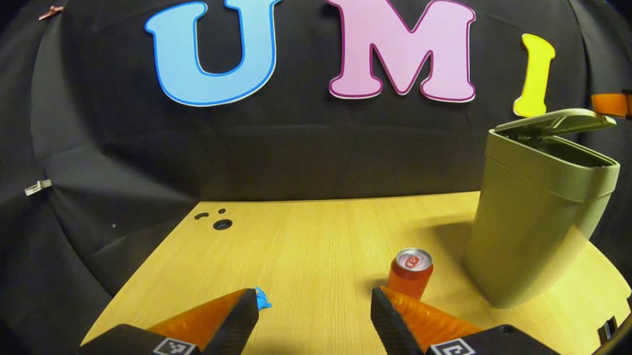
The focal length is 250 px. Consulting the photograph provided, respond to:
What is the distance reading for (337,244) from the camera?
502 mm

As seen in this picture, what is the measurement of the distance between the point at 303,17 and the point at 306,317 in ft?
2.097

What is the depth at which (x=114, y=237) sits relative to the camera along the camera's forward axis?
54.6 centimetres

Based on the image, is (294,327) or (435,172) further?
(435,172)

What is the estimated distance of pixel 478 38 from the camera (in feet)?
1.266

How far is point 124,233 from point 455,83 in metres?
1.023

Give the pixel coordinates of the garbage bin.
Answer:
(533, 224)

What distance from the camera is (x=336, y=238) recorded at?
20.56 inches

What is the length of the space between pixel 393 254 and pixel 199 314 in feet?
1.398

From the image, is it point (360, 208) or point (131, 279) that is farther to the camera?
point (360, 208)

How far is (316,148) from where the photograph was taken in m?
0.579

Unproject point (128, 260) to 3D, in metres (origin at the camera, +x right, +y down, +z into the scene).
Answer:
(-0.587, 0.291, 0.559)

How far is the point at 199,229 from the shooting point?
1.869ft

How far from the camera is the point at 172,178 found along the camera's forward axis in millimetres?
607

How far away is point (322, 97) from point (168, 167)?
46.0cm

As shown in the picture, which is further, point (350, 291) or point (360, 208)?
point (360, 208)

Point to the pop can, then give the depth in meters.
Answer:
(411, 272), 0.278 meters

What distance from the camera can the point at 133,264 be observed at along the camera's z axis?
0.563 meters

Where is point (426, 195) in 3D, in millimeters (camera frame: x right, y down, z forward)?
(329, 60, 677)
